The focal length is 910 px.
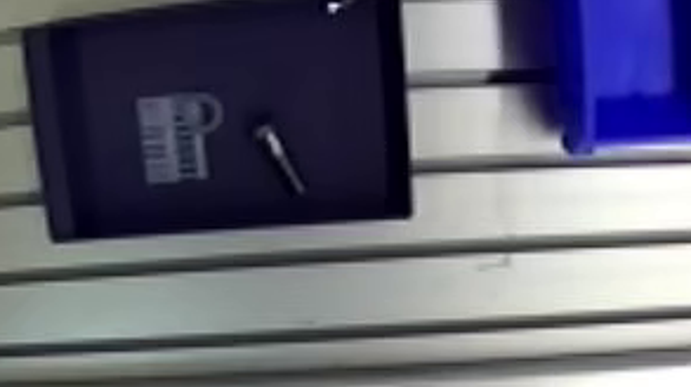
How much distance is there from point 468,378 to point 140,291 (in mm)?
207

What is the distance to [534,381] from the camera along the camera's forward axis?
53.9cm

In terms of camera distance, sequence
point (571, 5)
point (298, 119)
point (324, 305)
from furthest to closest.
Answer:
1. point (324, 305)
2. point (298, 119)
3. point (571, 5)

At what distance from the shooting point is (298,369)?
555 millimetres

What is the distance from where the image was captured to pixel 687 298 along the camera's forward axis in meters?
0.535

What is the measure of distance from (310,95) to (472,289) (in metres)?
0.151

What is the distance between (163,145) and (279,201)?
0.074 m

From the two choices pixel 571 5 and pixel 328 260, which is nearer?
pixel 571 5

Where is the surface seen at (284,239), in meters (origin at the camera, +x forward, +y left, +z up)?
(0.535, 0.036, -0.027)

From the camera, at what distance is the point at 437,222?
20.78 inches

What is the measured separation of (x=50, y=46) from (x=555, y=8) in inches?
10.97

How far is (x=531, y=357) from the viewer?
54.8cm

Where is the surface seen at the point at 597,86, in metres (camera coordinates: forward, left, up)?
(0.504, -0.144, 0.063)

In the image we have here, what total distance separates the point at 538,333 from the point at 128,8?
0.313 m

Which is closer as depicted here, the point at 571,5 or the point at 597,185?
the point at 571,5

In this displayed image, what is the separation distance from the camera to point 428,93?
51.2 centimetres

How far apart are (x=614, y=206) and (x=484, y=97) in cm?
10.2

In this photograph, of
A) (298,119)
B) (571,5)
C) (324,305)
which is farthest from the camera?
(324,305)

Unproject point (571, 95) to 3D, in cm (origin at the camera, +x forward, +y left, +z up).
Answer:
(46.7, -11.9, 5.3)

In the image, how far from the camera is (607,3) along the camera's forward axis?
0.493 metres

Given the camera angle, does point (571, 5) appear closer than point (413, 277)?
Yes

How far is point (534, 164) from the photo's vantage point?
526mm

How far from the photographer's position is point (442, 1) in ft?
1.640
